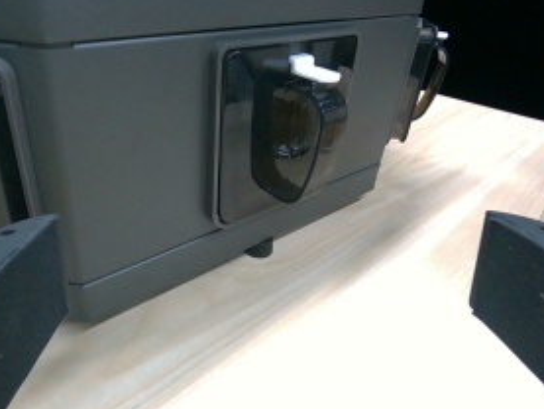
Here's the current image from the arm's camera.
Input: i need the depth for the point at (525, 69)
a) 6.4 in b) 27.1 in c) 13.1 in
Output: b
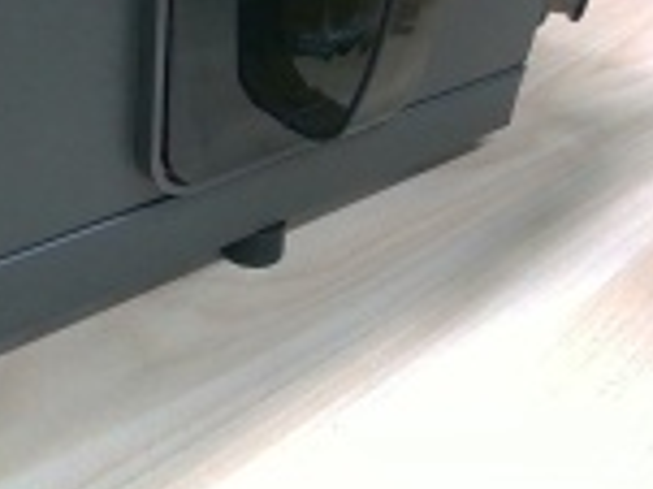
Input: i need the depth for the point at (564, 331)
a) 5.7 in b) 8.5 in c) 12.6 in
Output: b
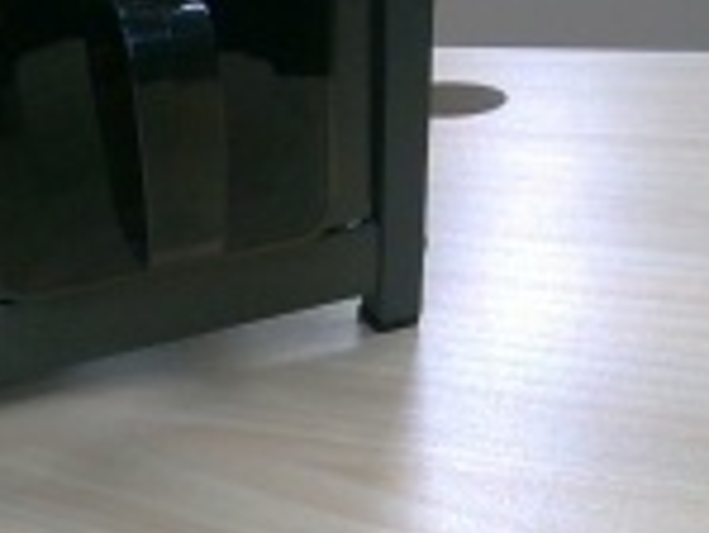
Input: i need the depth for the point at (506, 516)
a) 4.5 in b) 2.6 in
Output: a
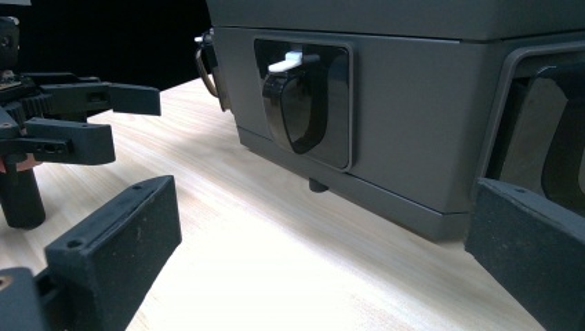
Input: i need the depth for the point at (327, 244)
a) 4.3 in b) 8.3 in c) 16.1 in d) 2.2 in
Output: b
